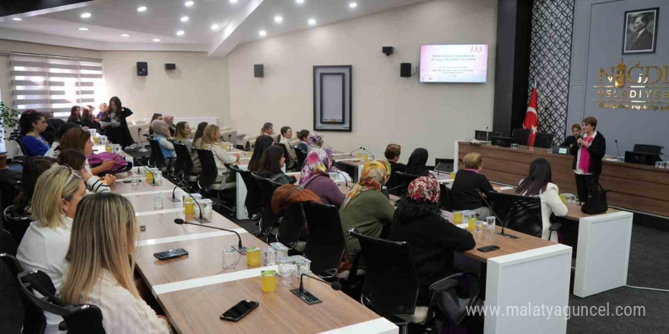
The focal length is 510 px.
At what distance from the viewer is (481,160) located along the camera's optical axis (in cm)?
489

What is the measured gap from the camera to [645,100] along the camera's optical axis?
8344 millimetres

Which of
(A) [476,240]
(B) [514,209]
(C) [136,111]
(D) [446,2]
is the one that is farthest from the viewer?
(C) [136,111]

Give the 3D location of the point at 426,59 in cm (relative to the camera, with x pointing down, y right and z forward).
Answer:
(-224, 191, 1064)

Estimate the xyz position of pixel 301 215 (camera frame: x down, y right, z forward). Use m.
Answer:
(0.38, -0.26, 3.99)

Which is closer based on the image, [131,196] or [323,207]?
[323,207]

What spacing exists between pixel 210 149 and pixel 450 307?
4539 millimetres

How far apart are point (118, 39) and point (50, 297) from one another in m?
13.5

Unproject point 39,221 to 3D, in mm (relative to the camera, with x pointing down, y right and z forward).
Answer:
(272, -1473, 2553)

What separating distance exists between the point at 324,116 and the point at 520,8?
5072 millimetres

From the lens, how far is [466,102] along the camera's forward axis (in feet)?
34.6

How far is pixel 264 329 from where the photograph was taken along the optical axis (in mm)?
2123

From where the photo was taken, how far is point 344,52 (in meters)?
12.0

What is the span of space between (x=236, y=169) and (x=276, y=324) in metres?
3.56

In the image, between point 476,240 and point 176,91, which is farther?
point 176,91

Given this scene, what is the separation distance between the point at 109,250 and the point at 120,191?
3247 mm

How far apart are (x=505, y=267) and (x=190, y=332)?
1902 millimetres

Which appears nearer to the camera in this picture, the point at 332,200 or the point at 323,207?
the point at 323,207

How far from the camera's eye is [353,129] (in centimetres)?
1216

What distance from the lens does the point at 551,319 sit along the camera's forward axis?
3.35 meters

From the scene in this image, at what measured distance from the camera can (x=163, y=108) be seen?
15250 millimetres

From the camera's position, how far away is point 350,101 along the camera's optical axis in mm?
12062

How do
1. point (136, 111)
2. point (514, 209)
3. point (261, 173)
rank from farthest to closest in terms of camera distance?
1. point (136, 111)
2. point (261, 173)
3. point (514, 209)
